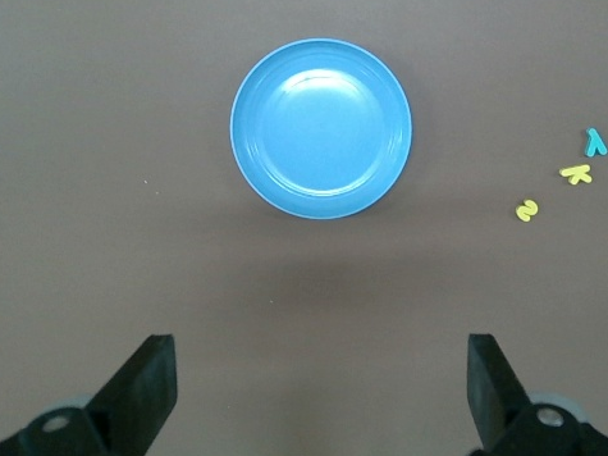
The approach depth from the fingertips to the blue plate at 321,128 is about 40.1 cm.
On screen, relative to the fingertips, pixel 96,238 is higher.
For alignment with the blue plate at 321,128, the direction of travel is left.
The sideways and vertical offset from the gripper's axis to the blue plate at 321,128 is 2.7 cm left and 6.1 cm up.
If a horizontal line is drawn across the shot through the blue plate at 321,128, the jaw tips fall below it.
